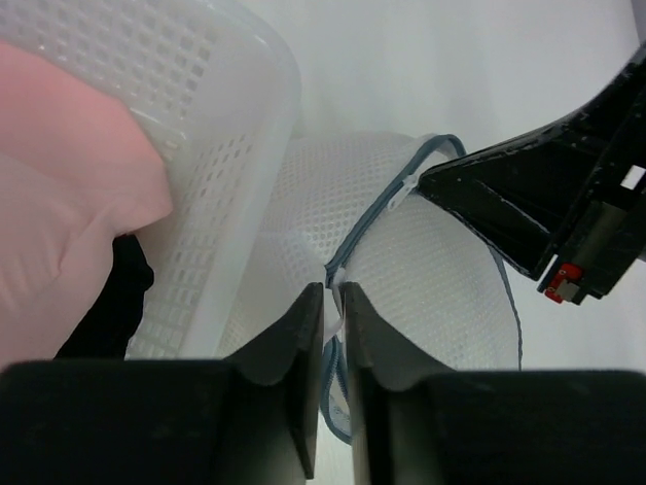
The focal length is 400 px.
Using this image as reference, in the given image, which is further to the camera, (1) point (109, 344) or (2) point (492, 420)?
(1) point (109, 344)

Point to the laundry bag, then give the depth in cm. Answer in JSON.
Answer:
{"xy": [428, 272], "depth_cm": 21.4}

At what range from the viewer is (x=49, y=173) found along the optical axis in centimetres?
23.3

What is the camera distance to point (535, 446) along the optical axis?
2.9cm

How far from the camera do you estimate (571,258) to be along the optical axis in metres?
0.156

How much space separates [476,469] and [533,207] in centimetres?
17.3

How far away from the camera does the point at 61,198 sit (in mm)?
201

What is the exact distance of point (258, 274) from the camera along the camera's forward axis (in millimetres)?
208

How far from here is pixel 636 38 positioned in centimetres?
62.6

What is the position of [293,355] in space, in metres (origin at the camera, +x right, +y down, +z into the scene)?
(-0.006, 0.023, 0.082)

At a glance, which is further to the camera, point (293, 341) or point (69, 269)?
point (69, 269)

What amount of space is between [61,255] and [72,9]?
0.441 feet

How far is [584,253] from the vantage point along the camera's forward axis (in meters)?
0.152

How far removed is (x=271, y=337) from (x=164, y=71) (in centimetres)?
21.0

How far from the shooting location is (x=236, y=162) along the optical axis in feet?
0.732

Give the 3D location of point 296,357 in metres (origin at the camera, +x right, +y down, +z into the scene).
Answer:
(-0.005, 0.023, 0.080)

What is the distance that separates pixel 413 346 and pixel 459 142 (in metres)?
0.186

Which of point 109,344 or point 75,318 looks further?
point 109,344
